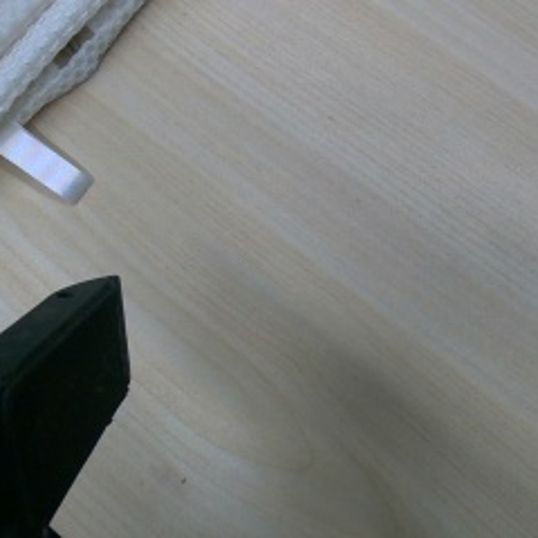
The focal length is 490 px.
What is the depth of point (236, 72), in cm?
15.8
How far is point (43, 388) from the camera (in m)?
0.07
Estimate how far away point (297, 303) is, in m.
0.15
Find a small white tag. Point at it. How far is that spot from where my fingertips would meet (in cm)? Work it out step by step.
Where the fingertips would meet: at (335, 297), depth: about 11.2 cm
Small white tag: at (16, 144), depth: about 15.3 cm
Ahead = object depth - fingertip depth = 15.3 - 11.2 = 4.1 cm
Right of the fingertips: about -9.7 cm
Down from the fingertips: about -4.6 cm
Distance = sqrt(ahead^2 + right^2 + down^2) = sqrt(4.1^2 + (-9.7)^2 + (-4.6)^2) = 11.5 cm
